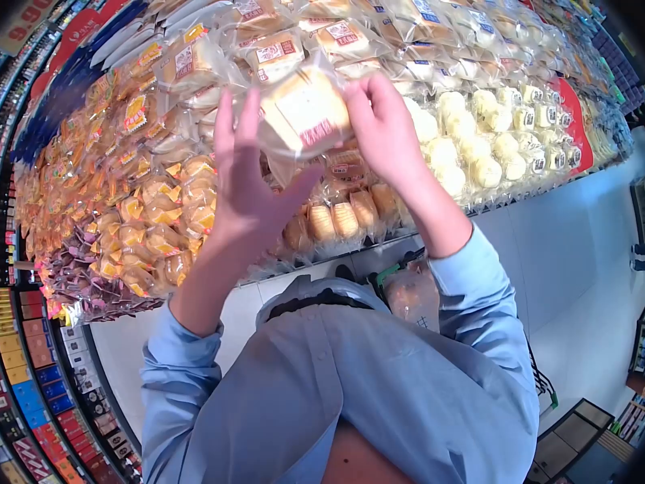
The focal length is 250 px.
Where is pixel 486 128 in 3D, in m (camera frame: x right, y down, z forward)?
(0.376, -0.260, 0.430)

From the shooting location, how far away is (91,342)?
1.828 meters

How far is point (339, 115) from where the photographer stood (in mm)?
226

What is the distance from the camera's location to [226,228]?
0.776 ft

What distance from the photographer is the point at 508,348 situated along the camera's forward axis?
0.727 ft

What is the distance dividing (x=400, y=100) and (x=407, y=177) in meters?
0.081

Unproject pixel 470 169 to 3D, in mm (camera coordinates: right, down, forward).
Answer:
(288, -142, 404)

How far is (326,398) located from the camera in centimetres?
22.4

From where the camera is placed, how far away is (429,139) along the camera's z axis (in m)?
0.426

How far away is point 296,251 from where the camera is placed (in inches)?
17.84

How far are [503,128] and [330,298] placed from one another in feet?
1.695

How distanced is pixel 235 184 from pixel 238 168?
0.015 metres

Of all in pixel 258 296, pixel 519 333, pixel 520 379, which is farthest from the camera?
pixel 258 296

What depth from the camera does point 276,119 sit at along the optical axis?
0.218 m

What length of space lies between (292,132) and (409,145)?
11.5 cm

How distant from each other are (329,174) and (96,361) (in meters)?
3.483

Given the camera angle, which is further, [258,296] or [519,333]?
[258,296]

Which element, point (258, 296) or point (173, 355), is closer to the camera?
point (173, 355)

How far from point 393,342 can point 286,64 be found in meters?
0.424

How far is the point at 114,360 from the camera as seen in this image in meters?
1.673

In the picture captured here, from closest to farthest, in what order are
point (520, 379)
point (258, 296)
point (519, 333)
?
1. point (520, 379)
2. point (519, 333)
3. point (258, 296)

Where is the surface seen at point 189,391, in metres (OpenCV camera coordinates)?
(-0.171, 0.194, 0.245)

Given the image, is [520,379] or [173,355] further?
[173,355]
